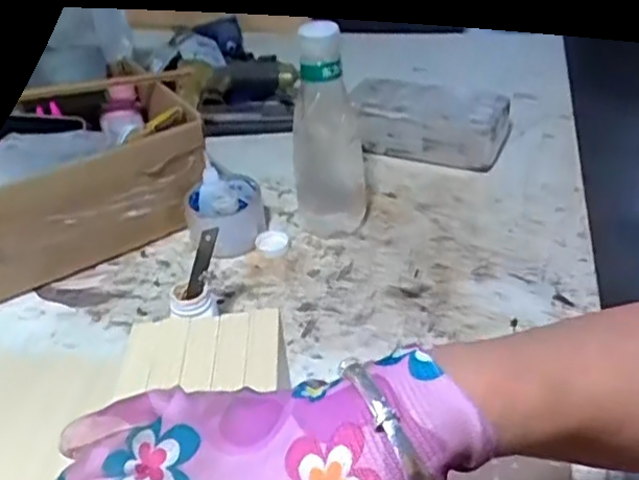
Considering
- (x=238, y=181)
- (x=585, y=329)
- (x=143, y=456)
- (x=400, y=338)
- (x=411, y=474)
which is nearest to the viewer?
(x=411, y=474)

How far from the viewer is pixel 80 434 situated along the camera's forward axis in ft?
0.907

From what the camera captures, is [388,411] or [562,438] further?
[562,438]

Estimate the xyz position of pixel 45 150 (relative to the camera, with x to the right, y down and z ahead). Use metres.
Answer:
(-0.284, -0.093, 0.692)

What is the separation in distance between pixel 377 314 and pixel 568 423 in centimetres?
40.3

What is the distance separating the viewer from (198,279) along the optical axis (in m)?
0.601

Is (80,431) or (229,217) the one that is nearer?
(80,431)

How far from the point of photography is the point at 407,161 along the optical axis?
0.863m

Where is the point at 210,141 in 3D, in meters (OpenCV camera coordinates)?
(-0.162, -0.146, 0.991)

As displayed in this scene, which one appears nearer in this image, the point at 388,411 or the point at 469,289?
the point at 388,411

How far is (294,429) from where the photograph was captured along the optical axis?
241 mm

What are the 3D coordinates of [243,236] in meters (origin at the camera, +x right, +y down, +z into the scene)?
(-0.083, -0.004, 0.736)

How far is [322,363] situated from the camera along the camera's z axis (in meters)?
0.611

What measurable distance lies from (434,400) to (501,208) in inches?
21.65

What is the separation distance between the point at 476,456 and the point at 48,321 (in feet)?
1.834

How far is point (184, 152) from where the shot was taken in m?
0.738

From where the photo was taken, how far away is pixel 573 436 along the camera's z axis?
261 mm

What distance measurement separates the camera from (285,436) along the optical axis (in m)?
0.240

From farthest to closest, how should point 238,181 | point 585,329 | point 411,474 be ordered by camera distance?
point 238,181 > point 585,329 > point 411,474

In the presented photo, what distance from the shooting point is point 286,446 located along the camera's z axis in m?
0.237

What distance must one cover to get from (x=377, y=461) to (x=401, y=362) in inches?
1.58

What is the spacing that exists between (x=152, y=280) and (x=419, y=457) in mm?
540

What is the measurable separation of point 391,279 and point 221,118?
0.453 metres
